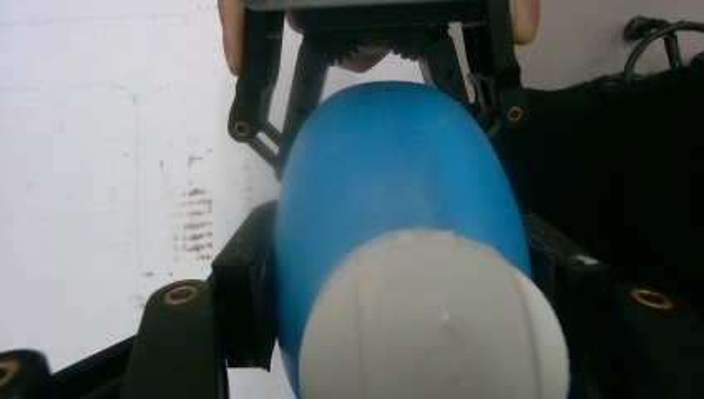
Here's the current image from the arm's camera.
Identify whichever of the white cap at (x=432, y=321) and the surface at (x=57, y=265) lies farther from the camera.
The surface at (x=57, y=265)
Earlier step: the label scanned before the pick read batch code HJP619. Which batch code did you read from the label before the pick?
The batch code was HJP619.
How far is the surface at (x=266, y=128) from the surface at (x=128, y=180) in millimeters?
305 millimetres
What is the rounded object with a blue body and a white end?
It looks like a plastic bottle with a cap.
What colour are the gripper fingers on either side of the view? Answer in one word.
Black
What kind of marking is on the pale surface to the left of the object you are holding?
There is a column of short, smudged brownish marks.
